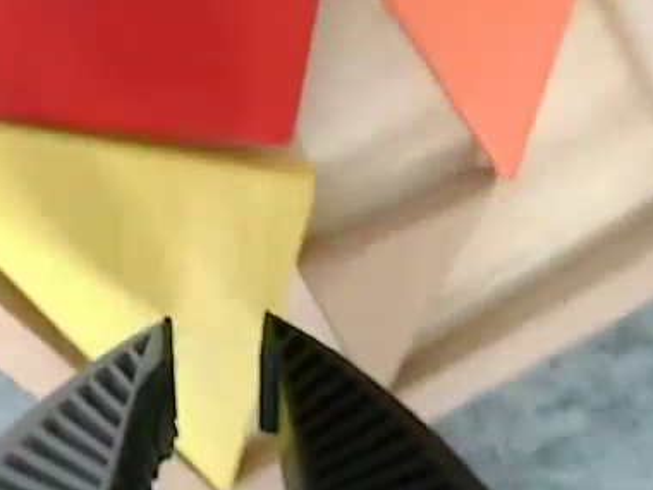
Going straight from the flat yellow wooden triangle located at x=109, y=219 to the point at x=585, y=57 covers 7.1cm.
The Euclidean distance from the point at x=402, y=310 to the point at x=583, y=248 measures 3.1cm.
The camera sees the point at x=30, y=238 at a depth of 11.4cm.
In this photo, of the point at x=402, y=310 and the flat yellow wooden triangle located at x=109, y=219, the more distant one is the point at x=402, y=310.
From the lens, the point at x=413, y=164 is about 12.2cm away.
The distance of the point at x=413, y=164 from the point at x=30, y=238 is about 5.9cm.
